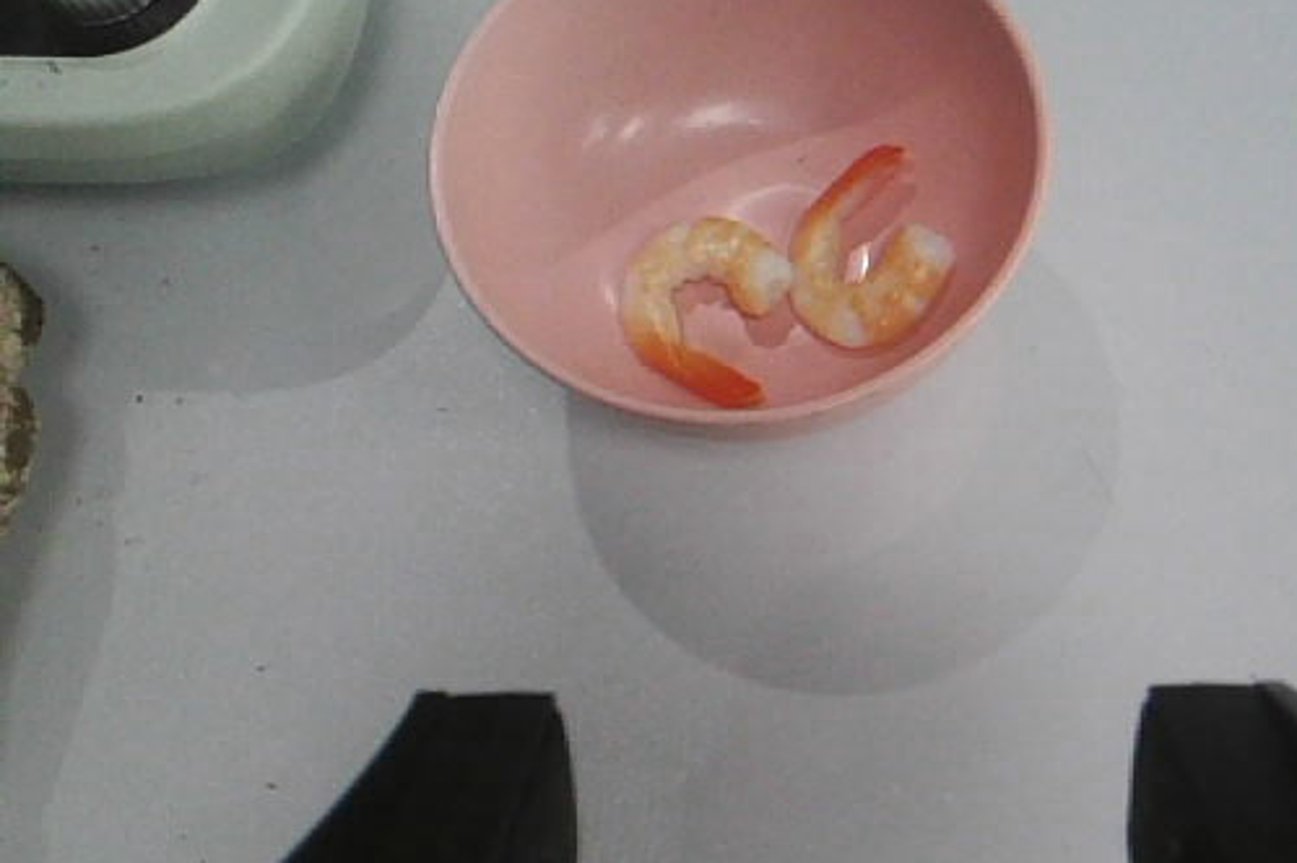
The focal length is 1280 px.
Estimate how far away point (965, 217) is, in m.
0.307
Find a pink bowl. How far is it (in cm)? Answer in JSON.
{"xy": [708, 53], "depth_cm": 32.5}
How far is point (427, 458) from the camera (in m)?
0.319
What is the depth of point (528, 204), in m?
0.301
